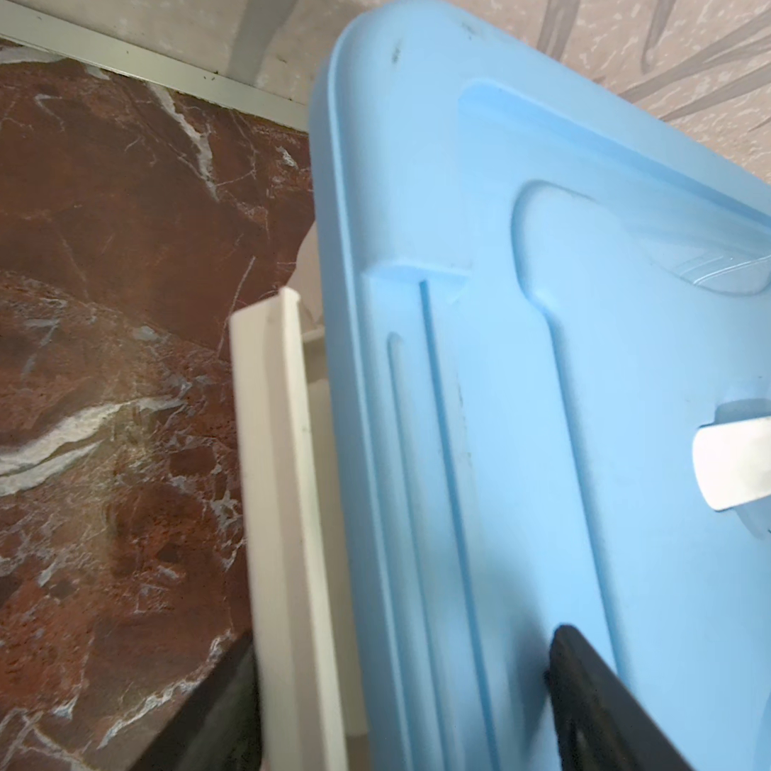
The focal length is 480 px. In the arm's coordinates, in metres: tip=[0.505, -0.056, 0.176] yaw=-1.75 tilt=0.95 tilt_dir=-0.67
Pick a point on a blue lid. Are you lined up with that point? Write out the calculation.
Blue lid: pixel (580, 293)
Going straight down, the gripper lands at: (406, 658)
Error right in the image ≈ 0.044 m
Error up in the image ≈ 0.079 m
Image right, in the arm's axes = (cos(yaw), sin(yaw)) = (cos(-1.75), sin(-1.75)) = (-0.178, -0.984)
Image up, in the arm's axes = (-sin(yaw), cos(yaw)) = (0.984, -0.178)
Move = error right * image right + error up * image up = 0.044 * (-0.178, -0.984) + 0.079 * (0.984, -0.178) = (0.070, -0.057) m
Goal = tip + move = (0.505, -0.056) + (0.070, -0.057) = (0.575, -0.113) m
Length of the move = sqrt(0.070^2 + (-0.057)^2) = 0.090 m
Lined up (within 0.02 m)? 0.090 >= 0.02, so no
